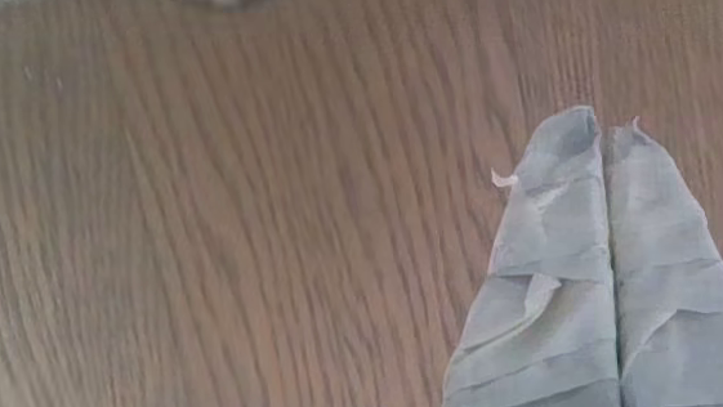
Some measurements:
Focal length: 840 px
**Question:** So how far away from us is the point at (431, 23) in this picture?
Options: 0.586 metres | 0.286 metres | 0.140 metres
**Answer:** 0.286 metres

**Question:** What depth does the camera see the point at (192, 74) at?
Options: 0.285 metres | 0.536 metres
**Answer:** 0.285 metres

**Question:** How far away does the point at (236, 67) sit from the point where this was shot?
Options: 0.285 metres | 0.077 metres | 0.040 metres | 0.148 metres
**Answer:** 0.285 metres

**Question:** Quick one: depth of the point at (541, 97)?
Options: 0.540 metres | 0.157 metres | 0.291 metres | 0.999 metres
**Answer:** 0.291 metres

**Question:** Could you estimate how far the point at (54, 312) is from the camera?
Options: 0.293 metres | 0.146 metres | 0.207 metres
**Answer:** 0.293 metres

